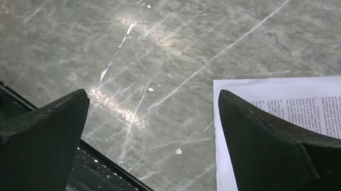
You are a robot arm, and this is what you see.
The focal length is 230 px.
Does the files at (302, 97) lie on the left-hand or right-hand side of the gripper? Pretty sure it's right.
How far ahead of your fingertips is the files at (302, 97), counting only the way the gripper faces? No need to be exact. Approx. 10 cm.
